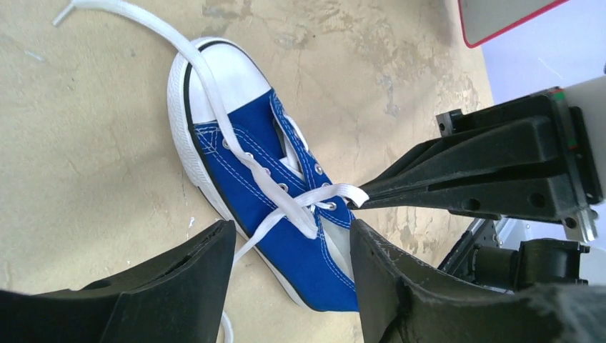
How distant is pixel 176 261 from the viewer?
8.9 centimetres

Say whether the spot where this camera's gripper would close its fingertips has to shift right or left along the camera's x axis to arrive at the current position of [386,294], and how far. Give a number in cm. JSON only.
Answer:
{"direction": "right", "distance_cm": 2.9}

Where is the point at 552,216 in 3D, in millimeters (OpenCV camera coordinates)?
(118, 20, 146)

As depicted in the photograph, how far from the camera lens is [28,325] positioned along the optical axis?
0.041 meters

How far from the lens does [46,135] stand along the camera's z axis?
0.596 feet

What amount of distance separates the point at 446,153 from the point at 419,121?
0.284 metres

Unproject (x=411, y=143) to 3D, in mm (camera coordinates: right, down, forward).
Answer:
(146, -44, 430)

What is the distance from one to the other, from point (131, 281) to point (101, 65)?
0.187 metres

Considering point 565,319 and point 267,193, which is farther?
point 267,193

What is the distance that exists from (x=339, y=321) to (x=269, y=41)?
0.961ft

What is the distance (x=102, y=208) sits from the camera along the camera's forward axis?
0.198 meters

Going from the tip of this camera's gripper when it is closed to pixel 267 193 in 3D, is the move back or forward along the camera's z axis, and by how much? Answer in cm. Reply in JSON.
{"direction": "forward", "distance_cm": 7.3}

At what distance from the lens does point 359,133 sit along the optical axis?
0.361 metres

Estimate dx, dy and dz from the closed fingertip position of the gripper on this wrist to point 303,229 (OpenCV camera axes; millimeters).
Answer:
(5, 15, 76)

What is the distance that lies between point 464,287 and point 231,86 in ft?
0.624

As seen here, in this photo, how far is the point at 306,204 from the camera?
0.223 m

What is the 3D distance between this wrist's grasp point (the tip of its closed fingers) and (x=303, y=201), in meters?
0.074

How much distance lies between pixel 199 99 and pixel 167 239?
4.04 inches

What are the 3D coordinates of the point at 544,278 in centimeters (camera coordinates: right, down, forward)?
(31.4, 13.7, 40.2)

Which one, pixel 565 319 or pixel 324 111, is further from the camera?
pixel 324 111

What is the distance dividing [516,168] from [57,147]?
264 mm

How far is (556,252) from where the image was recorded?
0.405 metres

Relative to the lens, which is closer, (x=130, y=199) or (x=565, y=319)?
(x=565, y=319)

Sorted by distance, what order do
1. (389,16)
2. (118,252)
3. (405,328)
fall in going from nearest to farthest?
(405,328)
(118,252)
(389,16)

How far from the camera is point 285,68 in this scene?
0.974ft

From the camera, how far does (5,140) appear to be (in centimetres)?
17.1

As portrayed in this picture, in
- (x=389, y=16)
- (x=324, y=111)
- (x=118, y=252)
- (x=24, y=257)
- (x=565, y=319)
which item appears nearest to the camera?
(x=565, y=319)
